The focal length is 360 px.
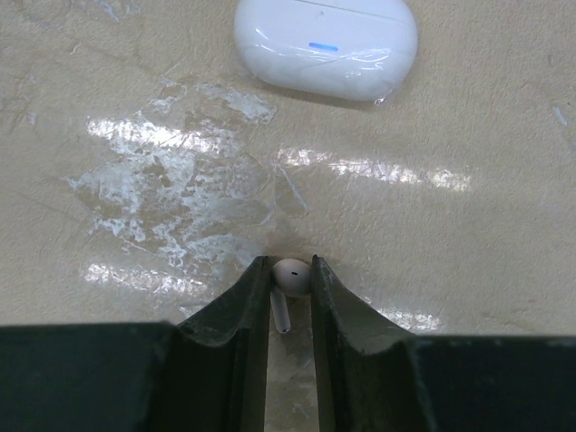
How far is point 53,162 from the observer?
0.498ft

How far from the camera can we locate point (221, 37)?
0.146 meters

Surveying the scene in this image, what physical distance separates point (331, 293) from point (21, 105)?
0.150 meters

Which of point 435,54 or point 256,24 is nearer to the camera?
point 256,24

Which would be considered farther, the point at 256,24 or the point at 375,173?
the point at 375,173

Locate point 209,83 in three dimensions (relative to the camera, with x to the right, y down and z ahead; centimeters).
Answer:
(-3.2, -5.4, 14.8)

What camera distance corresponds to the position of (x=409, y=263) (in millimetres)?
151

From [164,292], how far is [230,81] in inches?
3.69

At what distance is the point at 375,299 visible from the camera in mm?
152

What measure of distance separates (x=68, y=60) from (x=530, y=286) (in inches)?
8.54

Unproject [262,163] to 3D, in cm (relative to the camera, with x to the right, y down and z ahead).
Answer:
(-1.1, -2.2, 14.9)

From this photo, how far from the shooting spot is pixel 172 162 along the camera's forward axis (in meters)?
0.150

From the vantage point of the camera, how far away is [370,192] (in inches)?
5.87

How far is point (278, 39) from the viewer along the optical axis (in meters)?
0.123

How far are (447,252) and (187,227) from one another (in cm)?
11.1

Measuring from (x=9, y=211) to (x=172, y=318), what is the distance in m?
0.084

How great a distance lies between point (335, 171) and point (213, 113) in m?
0.056

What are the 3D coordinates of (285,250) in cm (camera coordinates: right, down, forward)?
(-0.1, 1.5, 15.2)

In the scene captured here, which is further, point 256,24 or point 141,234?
point 141,234

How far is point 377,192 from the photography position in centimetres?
14.9

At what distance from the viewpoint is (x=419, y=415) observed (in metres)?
0.029
